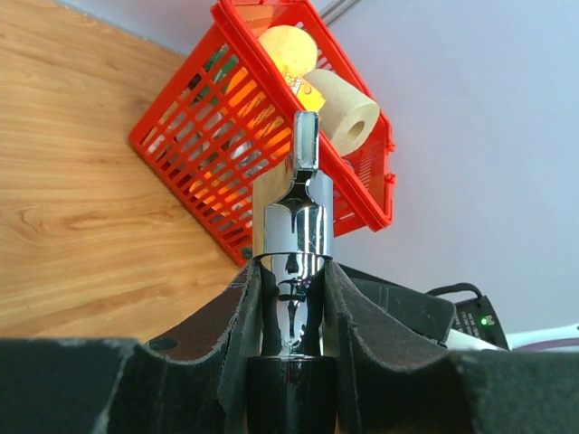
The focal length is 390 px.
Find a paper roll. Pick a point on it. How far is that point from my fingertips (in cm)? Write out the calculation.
Where the fingertips would meet: at (292, 266), depth ≈ 14.9 cm
Paper roll: at (349, 112), depth ≈ 57.7 cm
Ahead = object depth − fingertip depth = 57.7 − 14.9 = 42.8 cm
Right of the fingertips ≈ 8.0 cm
Down from the fingertips ≈ -17.7 cm
Total distance = √(ahead² + right² + down²) = √(42.8² + 8.0² + (-17.7)²) = 47.0 cm
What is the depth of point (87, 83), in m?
0.523
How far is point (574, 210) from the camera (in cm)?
70.5
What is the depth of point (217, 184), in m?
0.517
